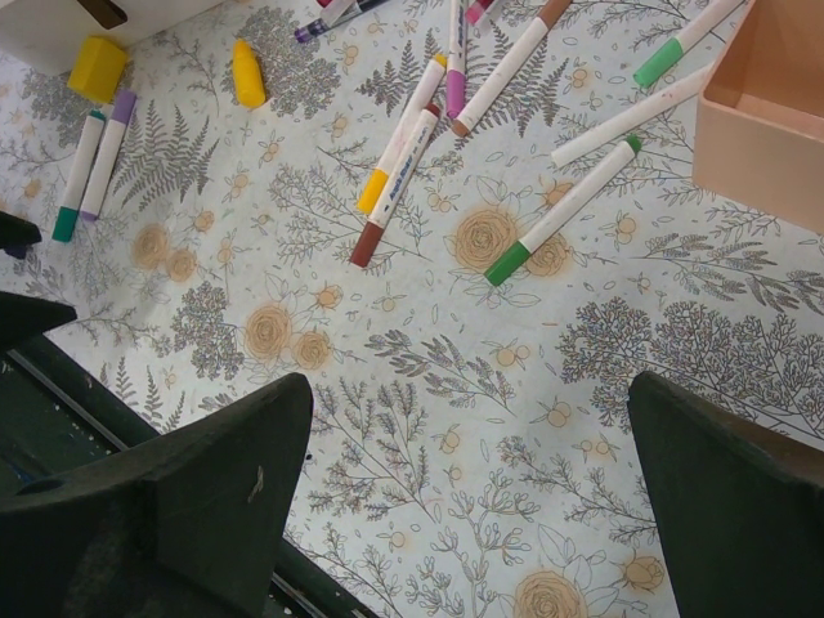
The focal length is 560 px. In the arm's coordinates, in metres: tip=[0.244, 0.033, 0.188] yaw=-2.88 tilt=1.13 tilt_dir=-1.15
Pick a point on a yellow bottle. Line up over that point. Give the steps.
Yellow bottle: at (245, 65)
Going straight down, the gripper lands at: (577, 415)
Gap right in the picture ≈ -0.245 m
Gap up in the picture ≈ 0.278 m
Picture right, in the arm's axes = (cos(yaw), sin(yaw)) = (cos(-2.88), sin(-2.88)) = (-0.966, -0.259)
Picture up, in the arm's axes = (-sin(yaw), cos(yaw)) = (0.259, -0.966)
Move = gap right × picture right + gap up × picture up = -0.245 × (-0.966, -0.259) + 0.278 × (0.259, -0.966) = (0.309, -0.205) m
Goal = tip + move = (0.244, 0.033) + (0.309, -0.205) = (0.553, -0.172) m
Length of the move = √(0.309² + (-0.205)²) = 0.371 m
Lined up before the move (within 0.02 m)? 0.371 ≥ 0.02, so no
